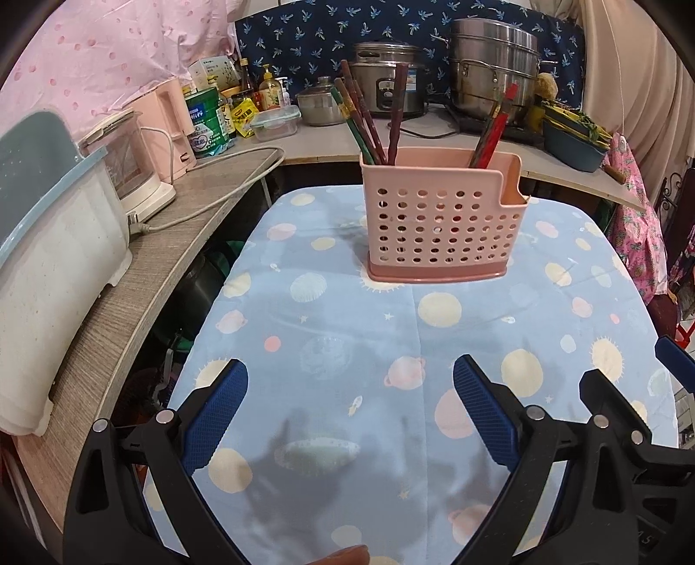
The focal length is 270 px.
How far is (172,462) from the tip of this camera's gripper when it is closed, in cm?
9.7

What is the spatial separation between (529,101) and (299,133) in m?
0.699

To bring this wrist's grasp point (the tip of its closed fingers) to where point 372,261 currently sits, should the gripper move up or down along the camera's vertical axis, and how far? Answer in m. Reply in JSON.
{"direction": "up", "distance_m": 0.059}

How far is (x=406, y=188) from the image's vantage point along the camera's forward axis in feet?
0.764

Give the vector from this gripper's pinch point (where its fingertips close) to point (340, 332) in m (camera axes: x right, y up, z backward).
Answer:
(-0.008, -0.019, -0.149)

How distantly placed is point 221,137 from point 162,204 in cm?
36.1

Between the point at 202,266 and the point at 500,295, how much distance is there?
0.532 m

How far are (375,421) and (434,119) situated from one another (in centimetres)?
87.0

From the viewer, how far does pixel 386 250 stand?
0.294 metres

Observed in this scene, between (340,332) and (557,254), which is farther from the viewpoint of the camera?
(557,254)

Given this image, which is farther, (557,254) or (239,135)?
(239,135)

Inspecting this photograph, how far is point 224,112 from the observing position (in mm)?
679

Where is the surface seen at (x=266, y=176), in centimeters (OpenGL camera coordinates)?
(-21.0, 26.9, -62.5)

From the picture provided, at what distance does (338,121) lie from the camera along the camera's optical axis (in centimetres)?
70.8

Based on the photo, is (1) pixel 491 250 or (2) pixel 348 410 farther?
(1) pixel 491 250

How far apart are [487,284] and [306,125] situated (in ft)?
2.398

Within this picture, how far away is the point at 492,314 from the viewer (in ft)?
0.889

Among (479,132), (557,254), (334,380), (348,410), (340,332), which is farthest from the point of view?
(479,132)

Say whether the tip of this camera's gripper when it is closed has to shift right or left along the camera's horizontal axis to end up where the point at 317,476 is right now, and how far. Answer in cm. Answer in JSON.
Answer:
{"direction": "left", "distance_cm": 2.6}

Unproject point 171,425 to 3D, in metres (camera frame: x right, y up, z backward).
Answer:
(-0.055, -0.045, -0.061)

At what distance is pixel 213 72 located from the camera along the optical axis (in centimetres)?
67.5

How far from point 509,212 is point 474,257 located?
68mm

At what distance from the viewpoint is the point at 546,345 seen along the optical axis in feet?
0.764

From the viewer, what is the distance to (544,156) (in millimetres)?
535

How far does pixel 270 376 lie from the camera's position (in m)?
0.251

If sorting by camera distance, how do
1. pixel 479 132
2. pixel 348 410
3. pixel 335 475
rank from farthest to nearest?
pixel 479 132 > pixel 348 410 > pixel 335 475

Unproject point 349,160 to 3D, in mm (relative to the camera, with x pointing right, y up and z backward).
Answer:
(2, 260, -531)
